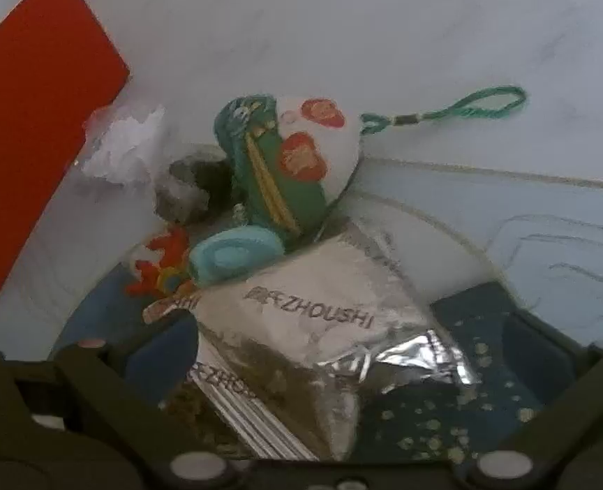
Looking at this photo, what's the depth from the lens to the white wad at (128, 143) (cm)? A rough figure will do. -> around 29 centimeters
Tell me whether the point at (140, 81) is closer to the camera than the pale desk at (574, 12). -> no
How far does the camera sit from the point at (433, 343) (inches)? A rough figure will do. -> around 6 inches
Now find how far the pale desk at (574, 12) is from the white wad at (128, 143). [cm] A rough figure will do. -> around 28 centimeters
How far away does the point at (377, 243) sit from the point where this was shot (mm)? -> around 223 millimeters
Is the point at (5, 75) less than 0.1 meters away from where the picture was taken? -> no
